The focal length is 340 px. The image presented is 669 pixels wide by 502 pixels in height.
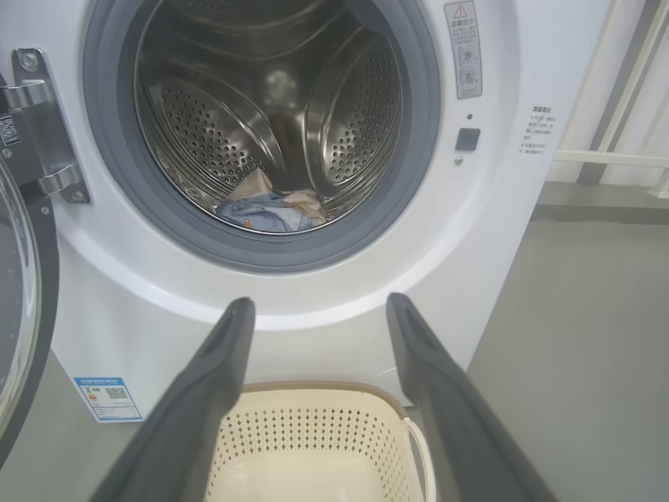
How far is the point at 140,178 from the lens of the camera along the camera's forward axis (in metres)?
0.346

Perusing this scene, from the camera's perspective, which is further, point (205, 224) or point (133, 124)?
point (205, 224)

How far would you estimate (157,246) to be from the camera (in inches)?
15.17

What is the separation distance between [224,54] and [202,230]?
1.251 feet

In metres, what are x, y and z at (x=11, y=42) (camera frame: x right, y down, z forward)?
(-0.269, -0.175, 0.272)

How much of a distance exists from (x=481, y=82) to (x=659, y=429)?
28.00 inches

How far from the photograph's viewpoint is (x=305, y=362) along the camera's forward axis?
0.481m

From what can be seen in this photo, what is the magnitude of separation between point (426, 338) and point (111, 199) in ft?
1.246

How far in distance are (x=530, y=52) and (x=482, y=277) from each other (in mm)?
249

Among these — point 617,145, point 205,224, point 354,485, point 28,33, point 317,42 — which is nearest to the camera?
point 28,33

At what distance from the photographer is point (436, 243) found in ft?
1.368

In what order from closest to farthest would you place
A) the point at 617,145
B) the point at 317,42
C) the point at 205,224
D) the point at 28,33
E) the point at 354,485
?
the point at 28,33 → the point at 205,224 → the point at 354,485 → the point at 317,42 → the point at 617,145

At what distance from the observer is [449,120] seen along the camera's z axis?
0.351 metres

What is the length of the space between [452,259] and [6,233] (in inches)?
16.11

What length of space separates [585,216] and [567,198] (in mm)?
101

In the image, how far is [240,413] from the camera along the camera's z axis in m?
0.464

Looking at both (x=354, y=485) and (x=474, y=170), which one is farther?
(x=354, y=485)

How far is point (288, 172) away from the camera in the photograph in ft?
2.367

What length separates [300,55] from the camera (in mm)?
611

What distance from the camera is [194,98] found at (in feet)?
2.118

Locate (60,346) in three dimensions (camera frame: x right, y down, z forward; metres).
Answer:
(-0.355, 0.124, 0.422)

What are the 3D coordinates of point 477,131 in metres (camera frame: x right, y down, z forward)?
(0.148, -0.124, 0.358)

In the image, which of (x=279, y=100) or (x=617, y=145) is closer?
(x=279, y=100)
